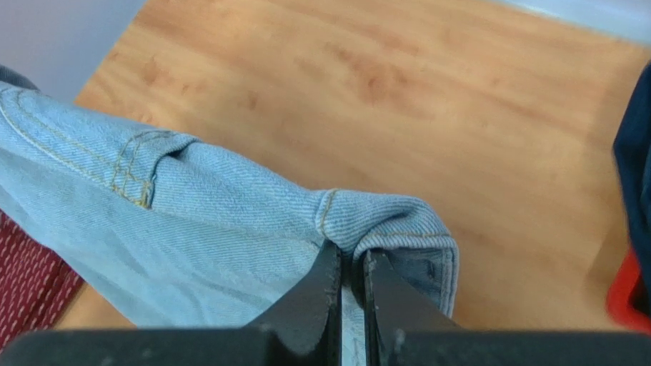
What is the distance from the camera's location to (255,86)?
0.612 m

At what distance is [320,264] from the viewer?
4.47 inches

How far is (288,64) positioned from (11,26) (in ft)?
1.252

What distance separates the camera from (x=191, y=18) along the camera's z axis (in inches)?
27.40

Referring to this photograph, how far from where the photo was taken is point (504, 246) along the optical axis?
438mm

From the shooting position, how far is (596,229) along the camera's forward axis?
413mm

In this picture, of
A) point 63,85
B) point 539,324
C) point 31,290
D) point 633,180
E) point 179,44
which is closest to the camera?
point 633,180

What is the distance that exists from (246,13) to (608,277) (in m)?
0.554

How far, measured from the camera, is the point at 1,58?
0.657 metres

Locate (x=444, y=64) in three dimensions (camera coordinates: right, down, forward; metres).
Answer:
(0.138, -0.137, 0.525)

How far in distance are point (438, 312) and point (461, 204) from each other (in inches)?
15.84

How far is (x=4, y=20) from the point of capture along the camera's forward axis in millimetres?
641

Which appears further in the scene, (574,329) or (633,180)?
(574,329)

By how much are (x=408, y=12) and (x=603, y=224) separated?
0.333 m

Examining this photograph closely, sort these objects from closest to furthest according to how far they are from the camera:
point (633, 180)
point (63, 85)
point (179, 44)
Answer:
point (633, 180) → point (179, 44) → point (63, 85)

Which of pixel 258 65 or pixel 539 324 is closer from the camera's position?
pixel 539 324

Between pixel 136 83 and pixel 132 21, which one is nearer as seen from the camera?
pixel 136 83

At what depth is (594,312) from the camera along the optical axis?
39.3 cm

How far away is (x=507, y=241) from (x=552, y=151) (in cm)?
10.4

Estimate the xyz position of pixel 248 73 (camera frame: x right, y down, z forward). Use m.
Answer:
(-0.101, -0.146, 0.624)

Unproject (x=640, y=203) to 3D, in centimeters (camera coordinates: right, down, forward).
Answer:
(22.5, 1.5, 31.1)

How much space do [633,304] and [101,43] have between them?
782 millimetres

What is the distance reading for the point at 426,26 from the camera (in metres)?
0.549
